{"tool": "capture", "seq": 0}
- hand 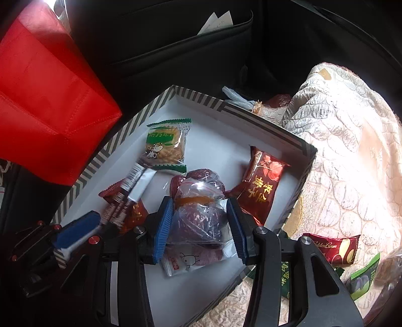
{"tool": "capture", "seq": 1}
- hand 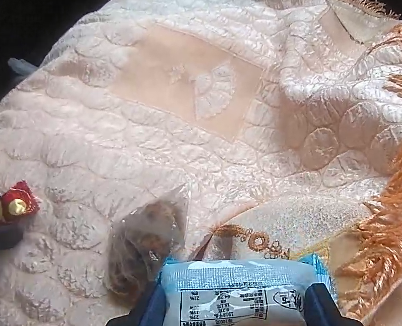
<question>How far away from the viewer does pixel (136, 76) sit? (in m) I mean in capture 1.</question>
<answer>About 0.321 m.</answer>
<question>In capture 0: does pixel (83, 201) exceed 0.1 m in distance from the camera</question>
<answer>Yep.</answer>
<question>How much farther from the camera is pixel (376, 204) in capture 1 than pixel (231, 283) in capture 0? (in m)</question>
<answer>0.062 m.</answer>
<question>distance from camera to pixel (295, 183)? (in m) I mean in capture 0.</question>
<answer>About 0.144 m.</answer>
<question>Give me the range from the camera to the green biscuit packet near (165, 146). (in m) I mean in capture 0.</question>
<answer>About 0.179 m.</answer>
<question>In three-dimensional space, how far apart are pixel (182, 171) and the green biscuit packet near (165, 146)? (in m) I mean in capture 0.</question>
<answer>About 0.036 m.</answer>
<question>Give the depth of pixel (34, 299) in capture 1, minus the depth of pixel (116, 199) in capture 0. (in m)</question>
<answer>0.031 m.</answer>
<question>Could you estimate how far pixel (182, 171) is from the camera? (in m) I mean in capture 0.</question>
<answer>About 0.176 m.</answer>
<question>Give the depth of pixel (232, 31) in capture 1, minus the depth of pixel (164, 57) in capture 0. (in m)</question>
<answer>0.172 m.</answer>
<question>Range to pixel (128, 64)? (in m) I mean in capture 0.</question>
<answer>About 0.167 m.</answer>
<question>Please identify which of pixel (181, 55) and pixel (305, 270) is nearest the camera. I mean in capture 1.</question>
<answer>Pixel (305, 270).</answer>
